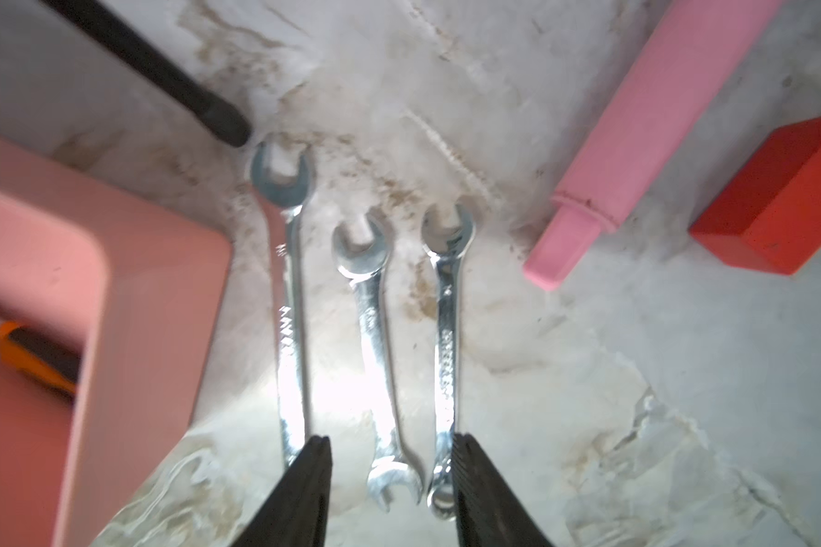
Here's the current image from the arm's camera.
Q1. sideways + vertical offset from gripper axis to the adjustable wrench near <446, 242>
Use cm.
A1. Right 2.8 cm and up 2.6 cm.

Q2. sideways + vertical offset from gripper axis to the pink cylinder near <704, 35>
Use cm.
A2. Right 12.2 cm and up 11.2 cm.

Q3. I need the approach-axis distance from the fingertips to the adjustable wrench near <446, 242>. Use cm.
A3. 9.9 cm.

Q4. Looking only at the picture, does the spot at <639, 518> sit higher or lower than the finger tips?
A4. Lower.

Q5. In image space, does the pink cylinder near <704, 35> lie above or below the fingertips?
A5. Above.

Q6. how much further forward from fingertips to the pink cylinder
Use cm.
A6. 8.7 cm.

